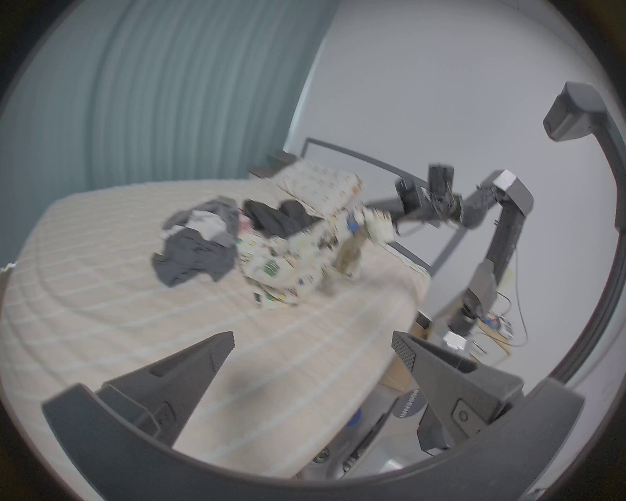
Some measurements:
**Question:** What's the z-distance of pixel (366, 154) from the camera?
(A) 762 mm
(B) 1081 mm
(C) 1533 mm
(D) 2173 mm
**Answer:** B

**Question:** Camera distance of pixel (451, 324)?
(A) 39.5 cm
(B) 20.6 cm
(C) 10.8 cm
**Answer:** A

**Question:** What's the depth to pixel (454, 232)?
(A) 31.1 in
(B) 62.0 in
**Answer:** A

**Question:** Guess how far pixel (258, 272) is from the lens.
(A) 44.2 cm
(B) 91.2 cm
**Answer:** A

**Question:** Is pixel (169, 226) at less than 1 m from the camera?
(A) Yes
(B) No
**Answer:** A

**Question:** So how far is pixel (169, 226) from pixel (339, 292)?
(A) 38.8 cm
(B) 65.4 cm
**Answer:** B

